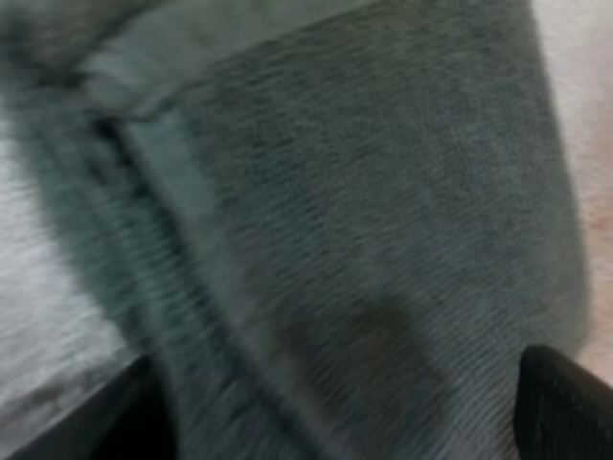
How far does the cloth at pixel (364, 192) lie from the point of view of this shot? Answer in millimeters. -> 118 mm.
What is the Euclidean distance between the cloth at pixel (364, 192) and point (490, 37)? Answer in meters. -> 0.060 m.
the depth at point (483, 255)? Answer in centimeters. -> 14.8 cm.
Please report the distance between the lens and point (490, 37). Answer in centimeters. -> 14.7 cm.
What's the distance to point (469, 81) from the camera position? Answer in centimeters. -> 14.1 cm.
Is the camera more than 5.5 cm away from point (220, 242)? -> Yes.
